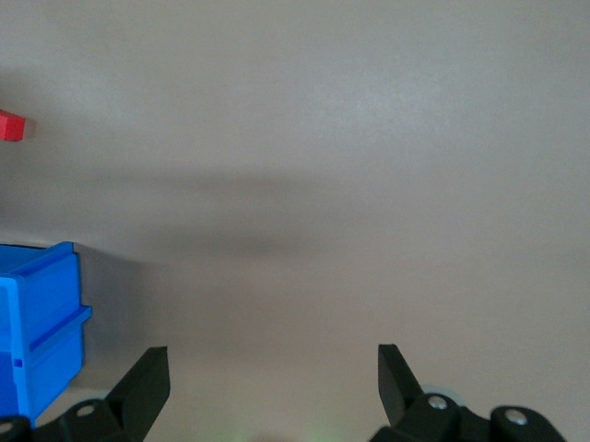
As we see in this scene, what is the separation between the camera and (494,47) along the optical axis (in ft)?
1.57

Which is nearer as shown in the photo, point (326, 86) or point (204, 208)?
point (326, 86)

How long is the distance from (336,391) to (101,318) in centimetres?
43.5

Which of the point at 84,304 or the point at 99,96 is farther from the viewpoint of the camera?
the point at 84,304

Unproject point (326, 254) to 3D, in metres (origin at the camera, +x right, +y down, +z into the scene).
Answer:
(0.047, 0.051, 0.569)

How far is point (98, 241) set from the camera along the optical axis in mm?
591

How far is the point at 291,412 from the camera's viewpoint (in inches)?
25.47

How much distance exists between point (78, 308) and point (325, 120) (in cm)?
52.2

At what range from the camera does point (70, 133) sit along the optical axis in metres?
0.55

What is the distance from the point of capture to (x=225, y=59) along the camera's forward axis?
50.8 cm

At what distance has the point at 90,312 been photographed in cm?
62.3

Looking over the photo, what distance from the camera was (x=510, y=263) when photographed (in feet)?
1.81

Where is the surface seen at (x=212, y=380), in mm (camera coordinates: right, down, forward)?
(-153, 287, 642)

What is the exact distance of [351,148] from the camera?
20.73 inches

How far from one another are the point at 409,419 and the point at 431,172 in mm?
478

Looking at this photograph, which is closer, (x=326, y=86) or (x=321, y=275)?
(x=326, y=86)

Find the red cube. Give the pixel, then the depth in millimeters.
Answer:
[10, 125], 524 millimeters

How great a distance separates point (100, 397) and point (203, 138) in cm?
52.9
